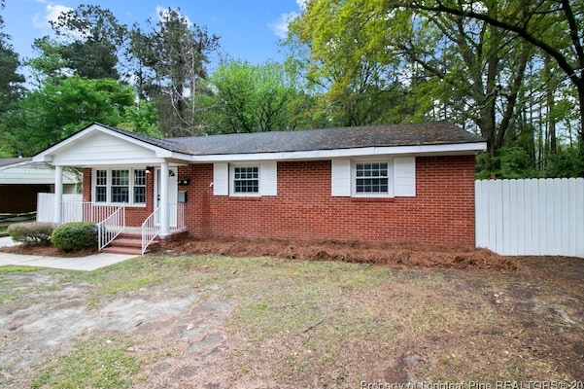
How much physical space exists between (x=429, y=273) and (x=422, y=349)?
3337mm

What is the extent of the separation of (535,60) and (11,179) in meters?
27.3

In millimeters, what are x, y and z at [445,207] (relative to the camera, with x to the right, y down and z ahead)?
(4169, 352, 8028)

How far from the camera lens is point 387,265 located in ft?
22.6

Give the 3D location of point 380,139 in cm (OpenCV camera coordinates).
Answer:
(265, -166, 882)

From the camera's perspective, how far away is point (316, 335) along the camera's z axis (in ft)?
11.7

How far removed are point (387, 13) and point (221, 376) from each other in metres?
9.10

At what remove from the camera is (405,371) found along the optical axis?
287cm

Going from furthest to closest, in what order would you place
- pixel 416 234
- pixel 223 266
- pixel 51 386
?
pixel 416 234 → pixel 223 266 → pixel 51 386

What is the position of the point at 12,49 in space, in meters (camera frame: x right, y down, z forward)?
(-24.08, -12.50, 24.63)

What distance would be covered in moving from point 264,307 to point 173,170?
25.1 ft

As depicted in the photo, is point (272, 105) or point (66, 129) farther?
point (272, 105)

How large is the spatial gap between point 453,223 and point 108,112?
2238 centimetres

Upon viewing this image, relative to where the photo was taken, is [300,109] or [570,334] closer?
[570,334]

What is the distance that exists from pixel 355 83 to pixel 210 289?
1701cm

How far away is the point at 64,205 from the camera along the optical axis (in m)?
10.5

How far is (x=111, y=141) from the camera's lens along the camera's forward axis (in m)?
9.49

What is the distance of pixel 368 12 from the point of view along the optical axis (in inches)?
312

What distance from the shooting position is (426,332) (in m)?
3.66

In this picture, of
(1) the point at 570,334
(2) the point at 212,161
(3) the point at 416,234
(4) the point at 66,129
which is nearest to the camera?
(1) the point at 570,334

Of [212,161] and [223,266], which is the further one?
[212,161]

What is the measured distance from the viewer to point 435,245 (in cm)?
803

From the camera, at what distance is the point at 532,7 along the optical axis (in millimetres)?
8888
